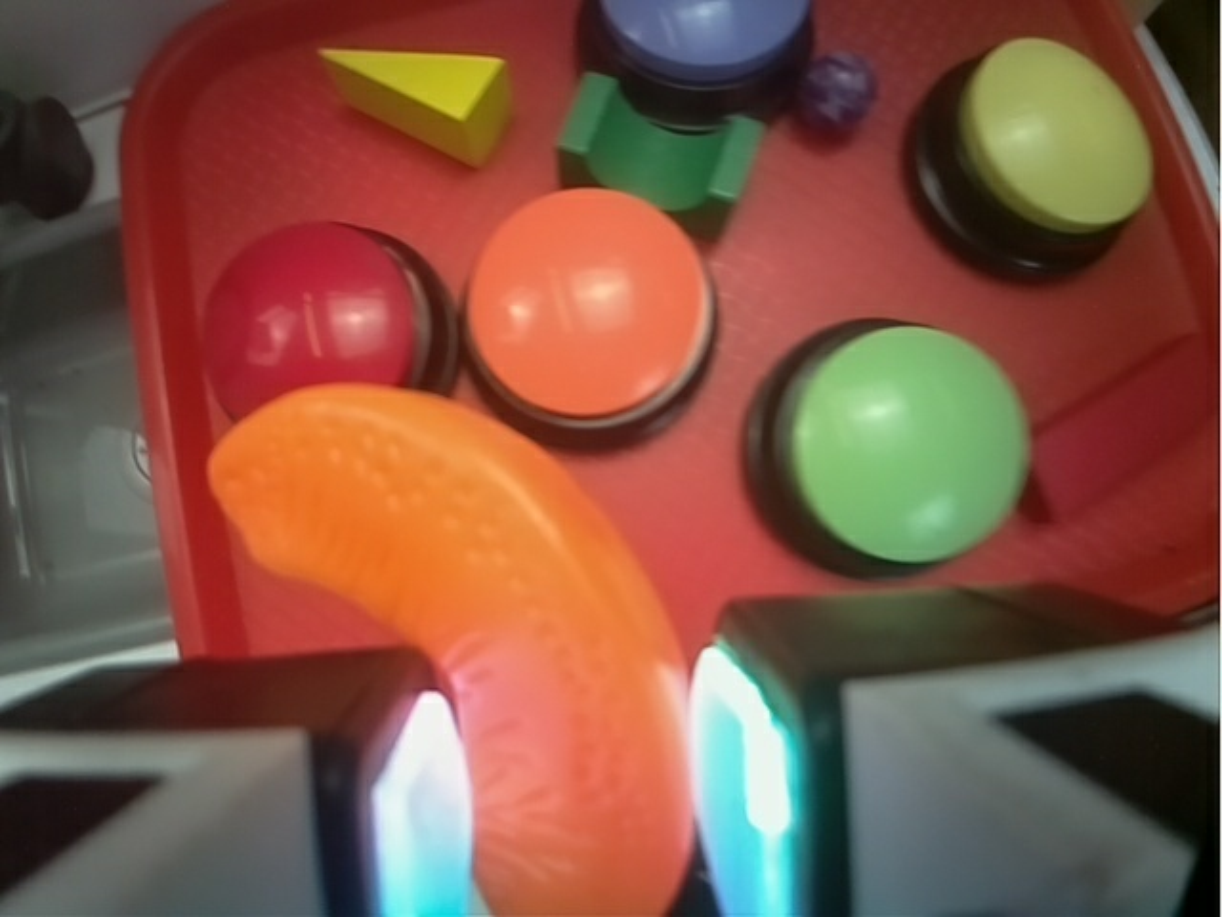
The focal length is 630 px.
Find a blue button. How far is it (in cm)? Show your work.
Location: (715, 42)
Opposite edges: (617, 42), (787, 42)
Size in pixels = 787 - 617 = 170 px
Physical size ≈ 5.4 cm
Distance = focal length × physical size / size in pixels = 630 × 5.4 / 170 = 20.0 cm
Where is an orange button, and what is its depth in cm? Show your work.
Location: (592, 291)
Opposite edges: (468, 306), (713, 306)
Size in pixels = 713 - 468 = 245 px
Physical size ≈ 7.2 cm
Distance = focal length × physical size / size in pixels = 630 × 7.2 / 245 = 18.5 cm
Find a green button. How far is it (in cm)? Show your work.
Location: (909, 421)
Opposite edges: (825, 360), (994, 529)
Size in pixels = √((994 - 825)² + (529 - 360)²) = 239 px
Physical size ≈ 7.1 cm
Distance = focal length × physical size / size in pixels = 630 × 7.1 / 239 = 18.7 cm
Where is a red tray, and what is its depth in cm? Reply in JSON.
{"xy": [243, 144], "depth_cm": 22.4}
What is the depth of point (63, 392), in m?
0.241
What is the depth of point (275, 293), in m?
0.182
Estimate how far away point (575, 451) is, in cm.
21.3
